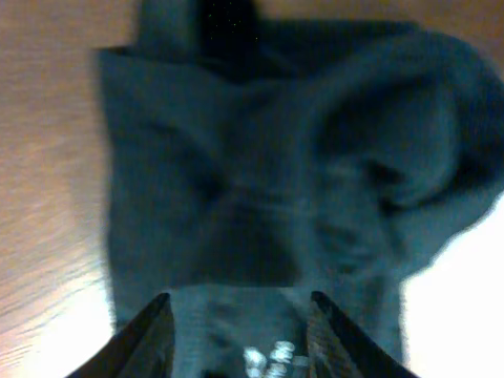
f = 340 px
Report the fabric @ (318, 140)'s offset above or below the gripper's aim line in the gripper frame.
2.4 cm up

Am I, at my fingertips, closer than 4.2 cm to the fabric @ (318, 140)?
no

